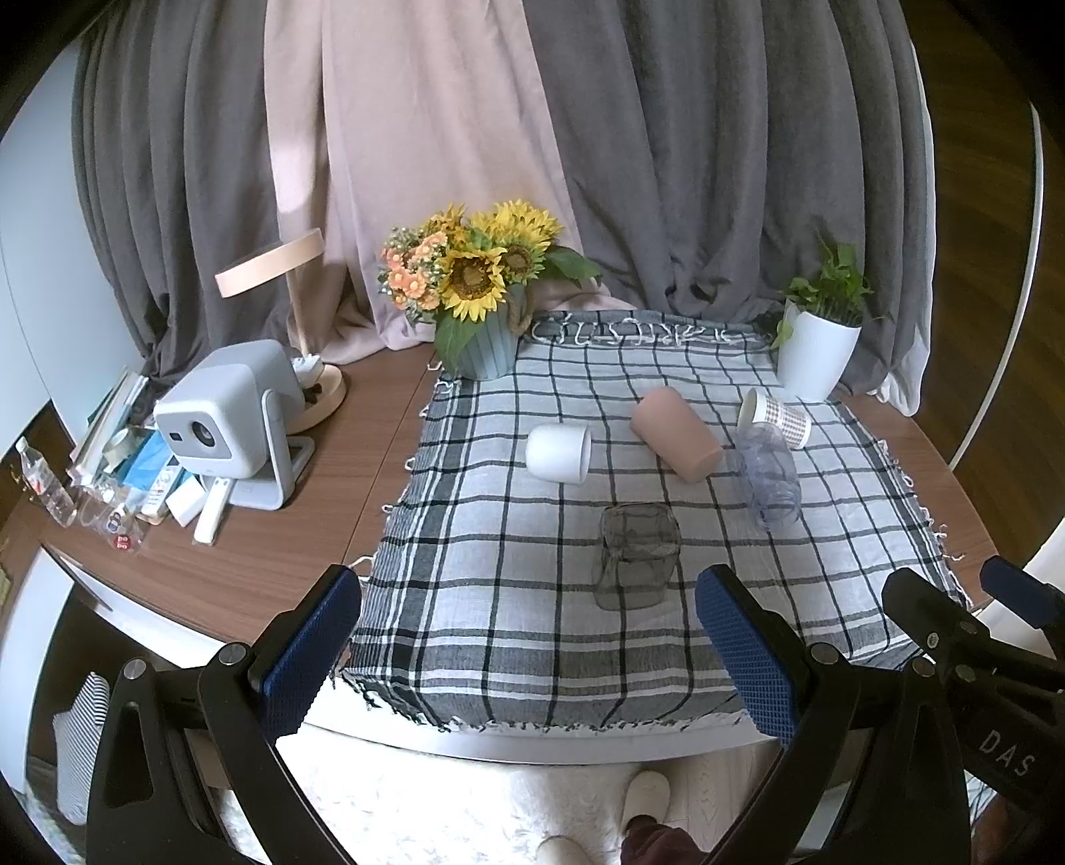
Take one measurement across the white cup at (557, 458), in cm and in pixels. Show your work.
Real span ~ 6.5 cm
Opposite edges: (557, 482), (558, 423)
Apparent span = sqrt((558 - 557)**2 + (482 - 423)**2) = 59 px
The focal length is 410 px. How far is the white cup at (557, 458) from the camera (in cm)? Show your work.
Distance from the camera = focal length * real span / apparent span = 410 * 6.5 / 59 = 45.2 cm
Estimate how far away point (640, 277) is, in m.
0.675
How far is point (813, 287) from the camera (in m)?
0.473
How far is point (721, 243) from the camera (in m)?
0.573
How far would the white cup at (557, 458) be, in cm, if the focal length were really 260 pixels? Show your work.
Distance from the camera = focal length * real span / apparent span = 260 * 6.5 / 59 = 28.6 cm
